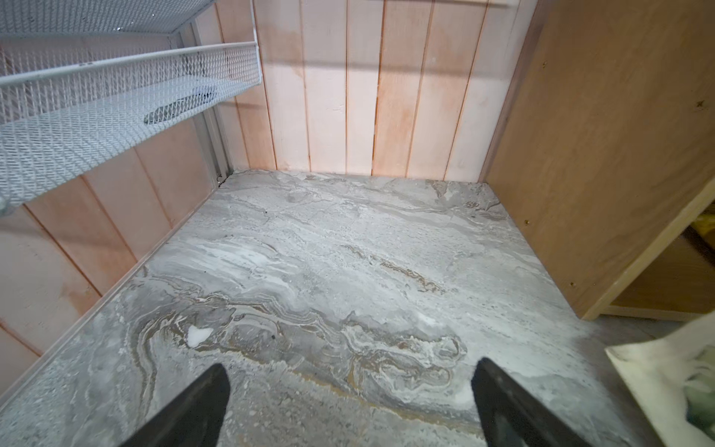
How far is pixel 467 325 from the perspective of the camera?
0.741 feet

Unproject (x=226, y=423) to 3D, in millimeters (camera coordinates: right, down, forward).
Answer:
(-83, 122, 168)

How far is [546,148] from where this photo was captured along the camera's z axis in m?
0.292

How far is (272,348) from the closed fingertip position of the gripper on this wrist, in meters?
0.136

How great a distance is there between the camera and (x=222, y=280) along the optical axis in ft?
0.859

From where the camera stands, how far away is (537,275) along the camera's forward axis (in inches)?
10.73

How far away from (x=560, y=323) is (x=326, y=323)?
0.215 metres

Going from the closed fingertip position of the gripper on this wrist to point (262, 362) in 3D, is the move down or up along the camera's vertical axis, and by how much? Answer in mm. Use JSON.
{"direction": "down", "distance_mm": 47}

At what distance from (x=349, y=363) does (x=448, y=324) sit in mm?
96

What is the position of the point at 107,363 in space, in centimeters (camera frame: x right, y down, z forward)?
(-19.2, 9.8, 19.7)

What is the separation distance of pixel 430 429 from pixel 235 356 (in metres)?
0.153

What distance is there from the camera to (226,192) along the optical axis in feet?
1.304

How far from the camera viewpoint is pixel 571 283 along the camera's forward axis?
0.244 m

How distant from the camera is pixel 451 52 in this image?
37.0 cm

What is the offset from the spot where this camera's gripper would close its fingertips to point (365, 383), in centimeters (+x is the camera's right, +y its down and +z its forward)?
(1.2, 5.6, 9.4)

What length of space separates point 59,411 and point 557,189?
1.522 feet

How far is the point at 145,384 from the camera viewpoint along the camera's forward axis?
0.186 metres

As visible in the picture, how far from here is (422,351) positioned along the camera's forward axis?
0.677ft

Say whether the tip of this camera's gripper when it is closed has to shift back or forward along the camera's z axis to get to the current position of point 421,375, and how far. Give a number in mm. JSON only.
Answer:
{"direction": "forward", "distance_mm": 98}

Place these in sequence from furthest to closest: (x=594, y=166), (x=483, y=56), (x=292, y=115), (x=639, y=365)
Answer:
(x=292, y=115)
(x=483, y=56)
(x=594, y=166)
(x=639, y=365)

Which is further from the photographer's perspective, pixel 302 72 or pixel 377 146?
pixel 377 146

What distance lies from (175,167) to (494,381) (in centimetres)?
43.8

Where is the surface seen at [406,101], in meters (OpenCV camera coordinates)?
(0.093, -0.197, 0.411)

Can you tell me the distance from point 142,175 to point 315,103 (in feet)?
0.881

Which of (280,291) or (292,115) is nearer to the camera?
(280,291)

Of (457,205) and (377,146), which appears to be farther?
(377,146)

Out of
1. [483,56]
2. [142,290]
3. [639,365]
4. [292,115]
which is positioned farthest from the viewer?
[292,115]
